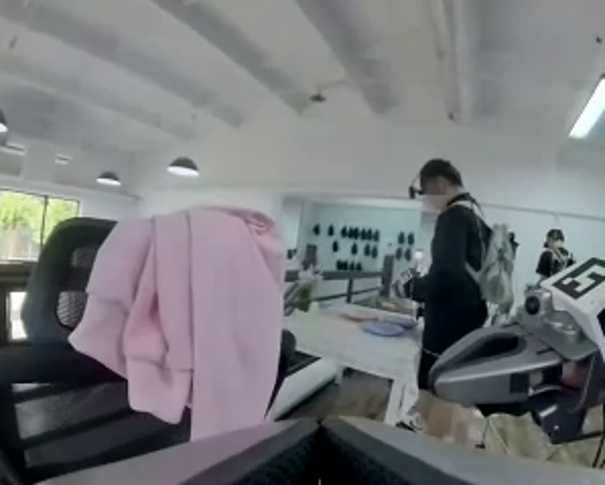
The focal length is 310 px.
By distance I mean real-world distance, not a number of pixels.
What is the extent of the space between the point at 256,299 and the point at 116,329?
0.485 feet

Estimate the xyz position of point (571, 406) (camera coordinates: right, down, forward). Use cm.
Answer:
(21.9, 13.3, 17.8)

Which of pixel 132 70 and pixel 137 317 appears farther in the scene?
pixel 132 70

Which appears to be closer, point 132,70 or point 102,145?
point 132,70

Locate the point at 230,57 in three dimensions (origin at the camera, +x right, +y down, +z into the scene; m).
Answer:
(-0.948, -2.396, 3.666)

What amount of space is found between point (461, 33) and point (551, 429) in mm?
3343

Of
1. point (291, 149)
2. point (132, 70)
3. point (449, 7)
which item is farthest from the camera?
point (291, 149)

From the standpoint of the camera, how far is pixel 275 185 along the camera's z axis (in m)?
5.654

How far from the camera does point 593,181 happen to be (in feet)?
10.857

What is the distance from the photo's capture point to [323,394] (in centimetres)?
256.5

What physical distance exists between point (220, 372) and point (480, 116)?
503.0 cm

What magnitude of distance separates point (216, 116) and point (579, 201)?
600.6 centimetres

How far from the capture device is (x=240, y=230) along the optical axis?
1.145ft

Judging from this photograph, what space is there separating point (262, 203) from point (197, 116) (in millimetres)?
2114

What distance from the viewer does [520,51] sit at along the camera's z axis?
247.6cm

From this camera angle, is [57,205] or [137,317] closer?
[137,317]

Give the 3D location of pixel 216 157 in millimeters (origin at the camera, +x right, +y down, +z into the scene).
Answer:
(-1769, -1754, 6151)

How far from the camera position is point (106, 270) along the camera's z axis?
0.250m

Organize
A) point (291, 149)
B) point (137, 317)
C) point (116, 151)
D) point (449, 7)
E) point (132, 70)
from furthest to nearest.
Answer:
point (116, 151)
point (291, 149)
point (132, 70)
point (449, 7)
point (137, 317)

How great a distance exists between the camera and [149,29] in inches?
131.45

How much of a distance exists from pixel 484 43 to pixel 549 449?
3700mm

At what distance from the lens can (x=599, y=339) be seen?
0.164 metres

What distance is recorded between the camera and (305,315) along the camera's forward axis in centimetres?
204.2
